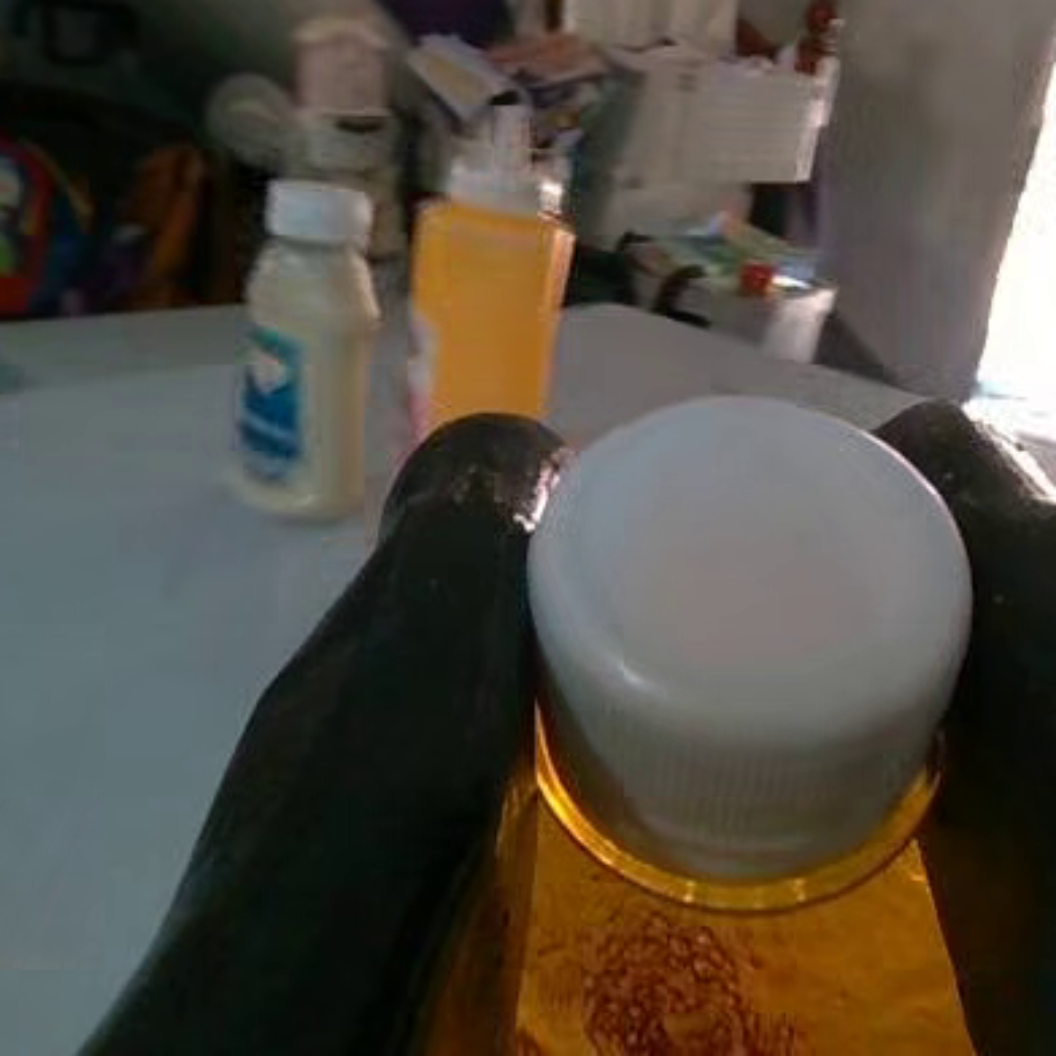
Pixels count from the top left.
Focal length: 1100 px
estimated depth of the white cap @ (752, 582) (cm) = 6.6
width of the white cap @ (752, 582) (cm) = 2.6
